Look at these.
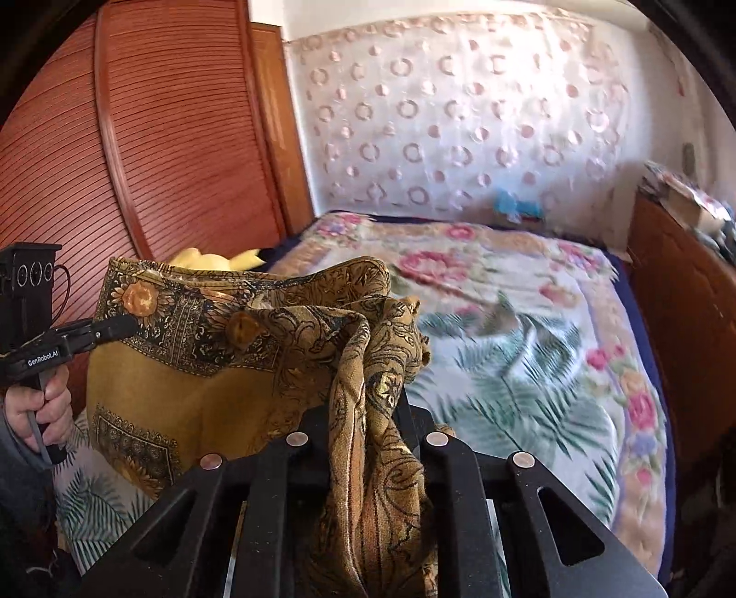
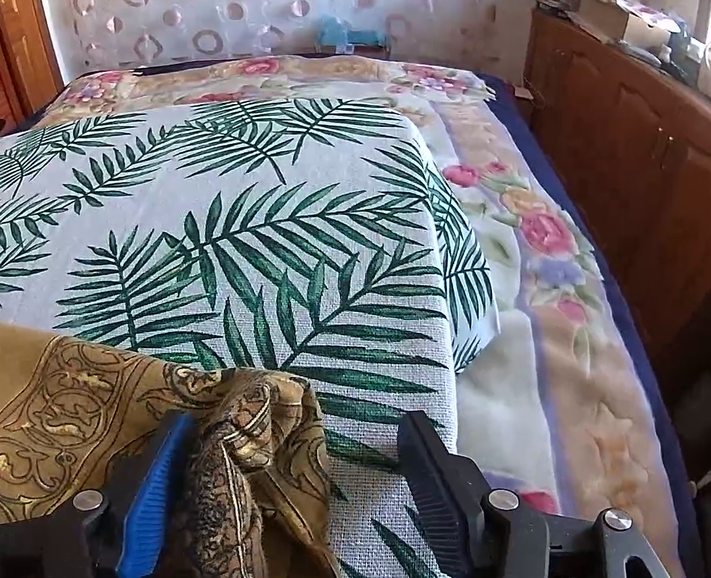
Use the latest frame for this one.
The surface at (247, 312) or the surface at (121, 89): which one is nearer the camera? surface at (247, 312)
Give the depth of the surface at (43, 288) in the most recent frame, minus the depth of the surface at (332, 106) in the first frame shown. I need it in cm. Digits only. -145.2
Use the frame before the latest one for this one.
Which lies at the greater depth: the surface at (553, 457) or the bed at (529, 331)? bed at (529, 331)
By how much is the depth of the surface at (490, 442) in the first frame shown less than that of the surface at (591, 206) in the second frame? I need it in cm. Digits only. 107.8
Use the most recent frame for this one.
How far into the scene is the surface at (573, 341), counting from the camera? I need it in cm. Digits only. 53.3
